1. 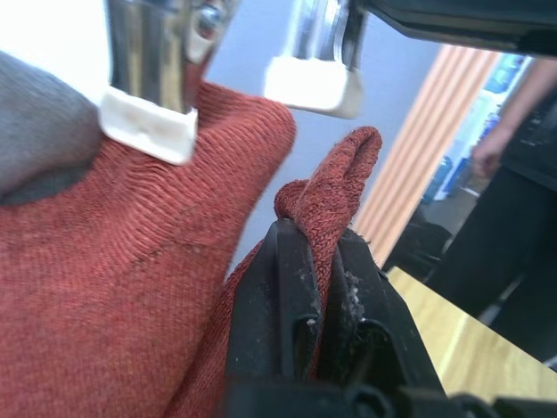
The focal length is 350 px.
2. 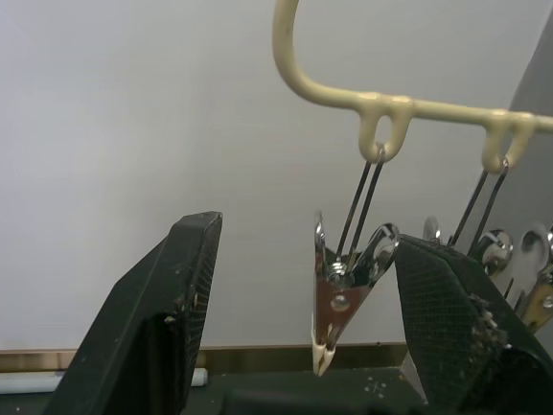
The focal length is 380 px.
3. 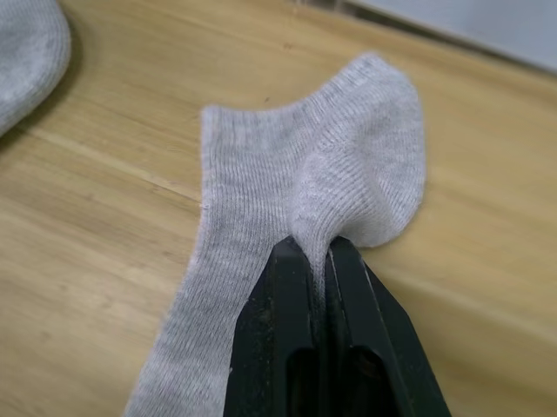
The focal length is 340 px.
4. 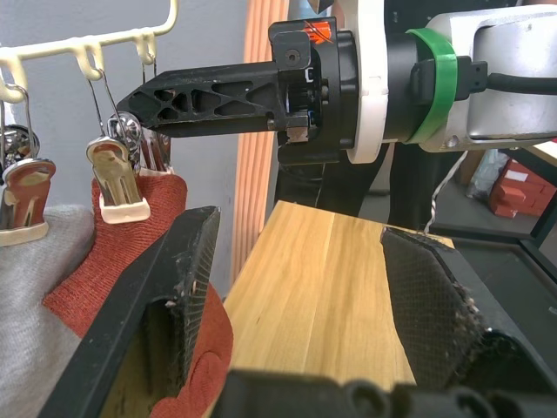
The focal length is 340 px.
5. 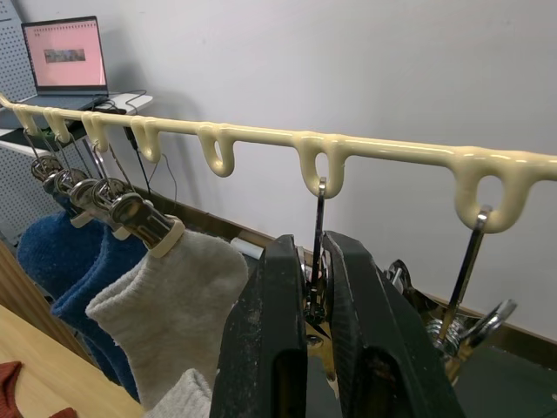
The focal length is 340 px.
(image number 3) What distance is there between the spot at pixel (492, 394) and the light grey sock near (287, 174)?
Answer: 8.6 centimeters
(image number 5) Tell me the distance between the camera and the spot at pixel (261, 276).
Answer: 7.6 centimeters
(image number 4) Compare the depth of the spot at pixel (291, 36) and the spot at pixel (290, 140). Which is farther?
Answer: the spot at pixel (290, 140)
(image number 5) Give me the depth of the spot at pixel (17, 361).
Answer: 33.5 centimeters
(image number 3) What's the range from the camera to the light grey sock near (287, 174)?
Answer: 10.8 centimeters
